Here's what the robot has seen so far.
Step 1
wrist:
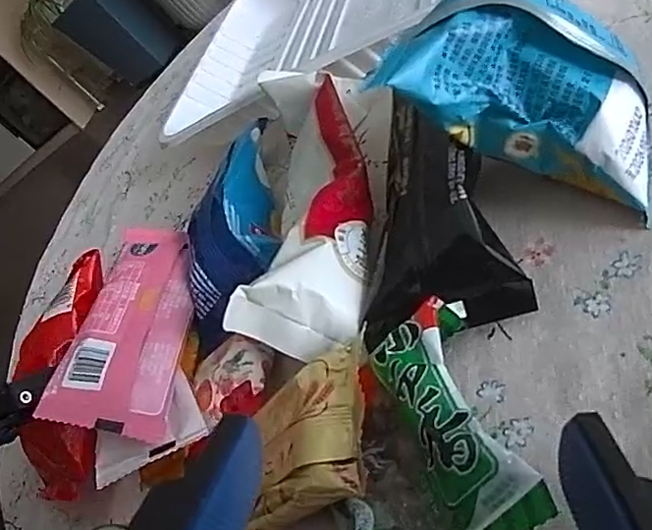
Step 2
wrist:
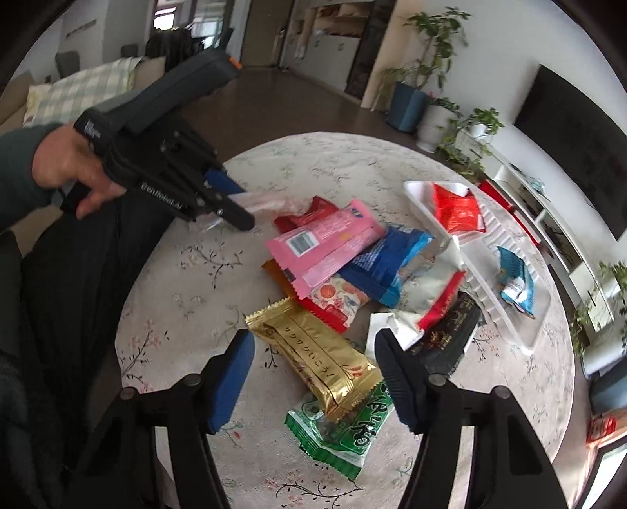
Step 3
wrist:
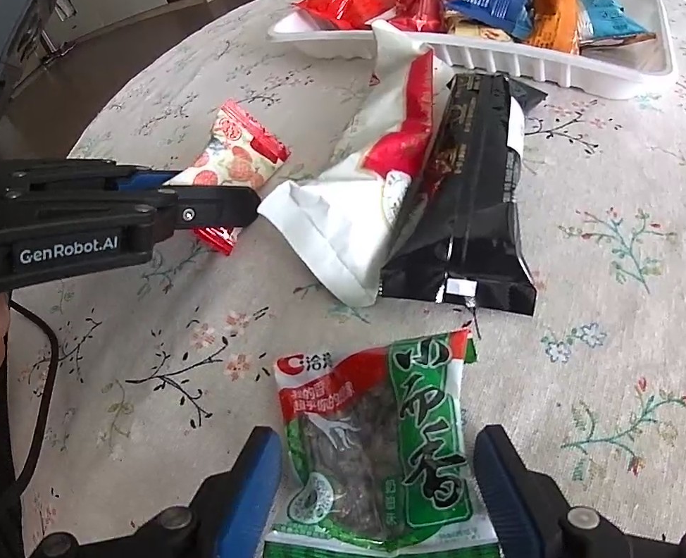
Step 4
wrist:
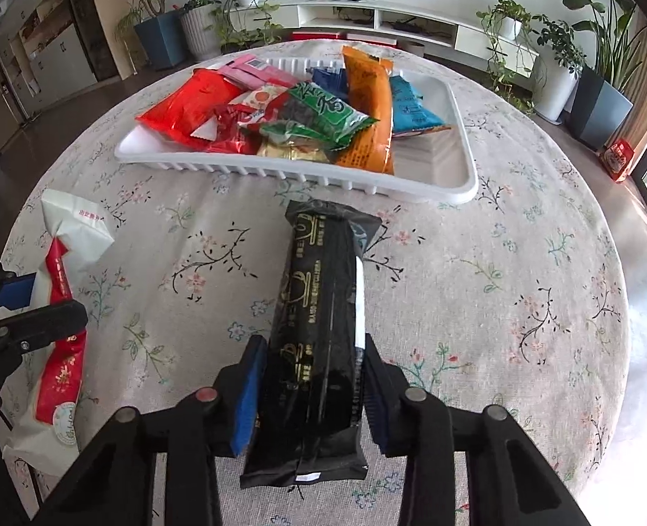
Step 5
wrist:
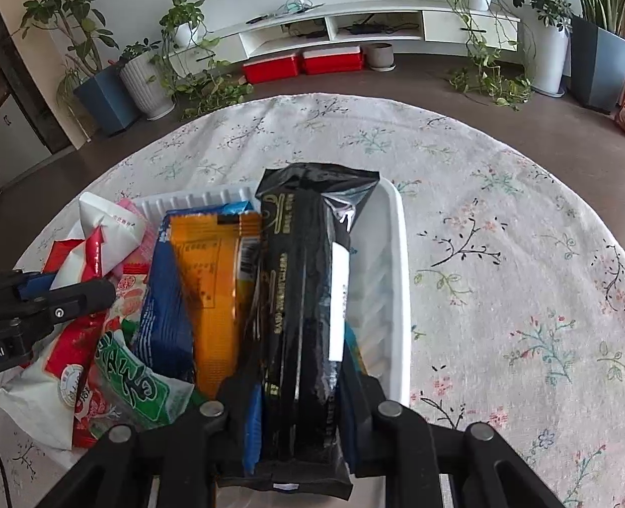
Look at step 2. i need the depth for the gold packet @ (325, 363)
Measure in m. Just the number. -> 0.134
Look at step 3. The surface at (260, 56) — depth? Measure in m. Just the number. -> 0.338
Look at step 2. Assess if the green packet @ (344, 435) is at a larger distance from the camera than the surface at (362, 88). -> No
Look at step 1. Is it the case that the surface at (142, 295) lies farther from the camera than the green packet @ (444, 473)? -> Yes
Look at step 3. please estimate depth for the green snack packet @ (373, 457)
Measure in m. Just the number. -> 0.112
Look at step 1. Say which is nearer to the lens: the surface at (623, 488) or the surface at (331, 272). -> surface at (623, 488)
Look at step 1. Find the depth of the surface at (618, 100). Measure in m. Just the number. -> 0.155
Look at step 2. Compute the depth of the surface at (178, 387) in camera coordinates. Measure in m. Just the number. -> 0.066
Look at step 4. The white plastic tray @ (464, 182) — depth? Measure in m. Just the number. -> 0.150
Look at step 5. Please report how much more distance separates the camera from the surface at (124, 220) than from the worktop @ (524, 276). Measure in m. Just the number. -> 0.023
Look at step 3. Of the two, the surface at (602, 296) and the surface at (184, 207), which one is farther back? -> surface at (184, 207)
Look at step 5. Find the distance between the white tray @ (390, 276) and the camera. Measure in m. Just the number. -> 0.134
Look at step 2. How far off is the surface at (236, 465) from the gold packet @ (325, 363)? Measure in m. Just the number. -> 0.086
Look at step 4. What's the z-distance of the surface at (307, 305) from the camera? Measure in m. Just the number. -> 0.104
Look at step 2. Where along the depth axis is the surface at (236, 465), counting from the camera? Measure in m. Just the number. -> 0.102
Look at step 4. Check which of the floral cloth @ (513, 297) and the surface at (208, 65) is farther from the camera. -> surface at (208, 65)
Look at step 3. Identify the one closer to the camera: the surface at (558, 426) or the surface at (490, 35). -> surface at (558, 426)
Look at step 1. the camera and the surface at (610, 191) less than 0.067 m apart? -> No
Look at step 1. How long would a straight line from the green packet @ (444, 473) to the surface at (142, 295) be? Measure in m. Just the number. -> 0.155
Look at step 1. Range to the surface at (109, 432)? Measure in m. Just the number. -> 0.207
